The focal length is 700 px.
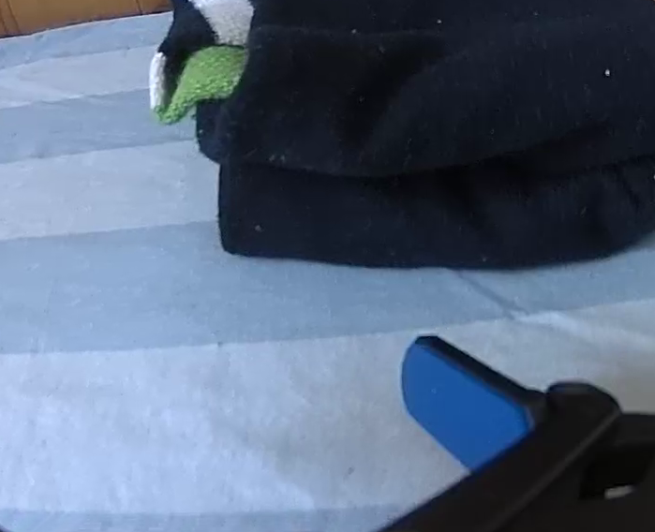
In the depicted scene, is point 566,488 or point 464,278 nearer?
point 566,488

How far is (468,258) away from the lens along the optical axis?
0.223 meters

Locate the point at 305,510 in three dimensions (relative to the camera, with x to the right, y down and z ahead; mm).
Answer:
(-4, 63, 173)

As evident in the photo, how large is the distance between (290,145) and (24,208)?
0.477 ft

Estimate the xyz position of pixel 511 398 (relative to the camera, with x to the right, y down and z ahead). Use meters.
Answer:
(0.030, 0.022, 0.109)

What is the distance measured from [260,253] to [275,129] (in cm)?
6.3

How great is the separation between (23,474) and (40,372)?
0.038 metres

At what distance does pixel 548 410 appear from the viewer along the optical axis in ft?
0.332

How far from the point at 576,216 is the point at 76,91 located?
26.1 cm

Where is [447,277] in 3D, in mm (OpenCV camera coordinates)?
(39, 4, 228)

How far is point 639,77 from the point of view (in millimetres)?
190

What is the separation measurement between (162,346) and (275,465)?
0.058m

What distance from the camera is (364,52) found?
0.187 metres

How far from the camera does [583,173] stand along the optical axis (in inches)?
8.30

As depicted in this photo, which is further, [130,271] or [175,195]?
[175,195]

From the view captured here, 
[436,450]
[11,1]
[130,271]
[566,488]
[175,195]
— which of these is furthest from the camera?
[11,1]

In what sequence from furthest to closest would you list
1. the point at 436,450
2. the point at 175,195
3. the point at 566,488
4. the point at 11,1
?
the point at 11,1
the point at 175,195
the point at 436,450
the point at 566,488

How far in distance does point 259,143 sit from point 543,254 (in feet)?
0.333

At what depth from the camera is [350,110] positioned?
0.182 metres

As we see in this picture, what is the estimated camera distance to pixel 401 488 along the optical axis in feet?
0.579

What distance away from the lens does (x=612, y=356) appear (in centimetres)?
19.9

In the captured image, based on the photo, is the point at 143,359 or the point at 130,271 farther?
the point at 130,271

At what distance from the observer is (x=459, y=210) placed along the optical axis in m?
0.215
